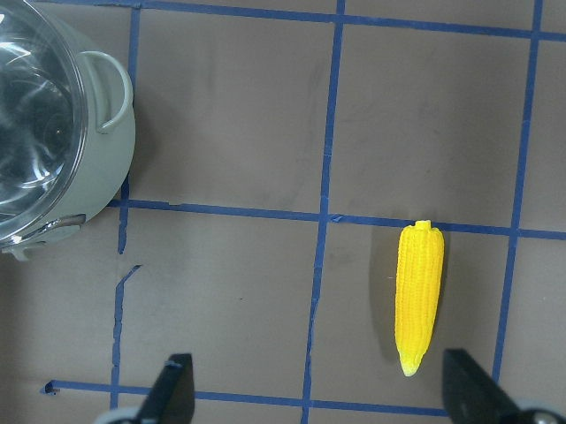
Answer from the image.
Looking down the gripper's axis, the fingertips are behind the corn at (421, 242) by 0.30 m.
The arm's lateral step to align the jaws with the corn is 0.14 m right.
